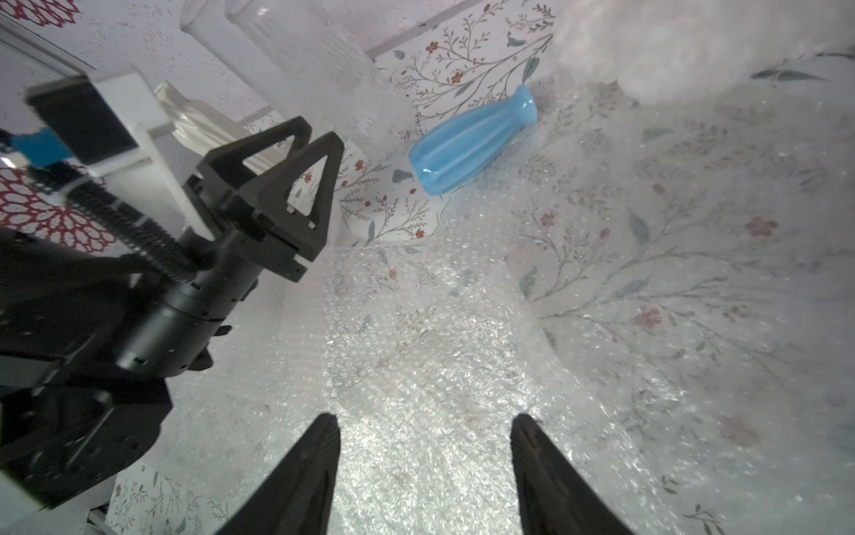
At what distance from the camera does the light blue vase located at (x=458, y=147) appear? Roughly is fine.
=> ~29 cm
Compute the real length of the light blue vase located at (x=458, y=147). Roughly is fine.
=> ~13 cm
